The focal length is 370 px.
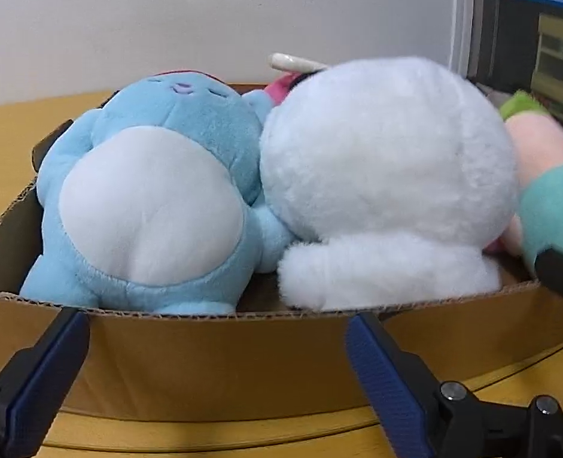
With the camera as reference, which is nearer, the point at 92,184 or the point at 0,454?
the point at 0,454

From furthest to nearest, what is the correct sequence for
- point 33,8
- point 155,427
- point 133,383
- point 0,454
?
point 33,8, point 155,427, point 133,383, point 0,454

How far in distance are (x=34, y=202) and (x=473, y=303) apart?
24.1 cm

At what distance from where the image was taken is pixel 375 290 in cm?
16.8

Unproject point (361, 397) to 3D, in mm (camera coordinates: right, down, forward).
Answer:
(43, 86, 172)

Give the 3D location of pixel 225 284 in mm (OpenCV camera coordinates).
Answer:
(-27, 28, 180)

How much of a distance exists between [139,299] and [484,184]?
0.17 meters

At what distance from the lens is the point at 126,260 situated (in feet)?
0.52

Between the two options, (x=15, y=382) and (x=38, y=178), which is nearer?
(x=15, y=382)

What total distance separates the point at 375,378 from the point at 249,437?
4.07 inches

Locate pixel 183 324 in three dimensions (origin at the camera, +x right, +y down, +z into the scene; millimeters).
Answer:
(-32, 32, 117)

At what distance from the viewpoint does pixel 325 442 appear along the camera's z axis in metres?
0.17

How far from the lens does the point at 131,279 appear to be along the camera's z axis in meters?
0.16

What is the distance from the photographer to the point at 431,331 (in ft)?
0.48

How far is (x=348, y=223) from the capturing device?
173mm

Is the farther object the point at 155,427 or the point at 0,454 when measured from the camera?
the point at 155,427

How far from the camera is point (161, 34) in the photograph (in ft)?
2.28

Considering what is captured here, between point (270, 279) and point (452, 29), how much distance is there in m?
0.97

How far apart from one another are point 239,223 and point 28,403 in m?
0.13

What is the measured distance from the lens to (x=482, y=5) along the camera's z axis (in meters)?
0.78

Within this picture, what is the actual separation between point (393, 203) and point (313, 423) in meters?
0.12

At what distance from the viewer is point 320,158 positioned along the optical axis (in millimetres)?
165

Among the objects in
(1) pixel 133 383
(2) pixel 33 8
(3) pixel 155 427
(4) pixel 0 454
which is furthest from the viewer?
(2) pixel 33 8
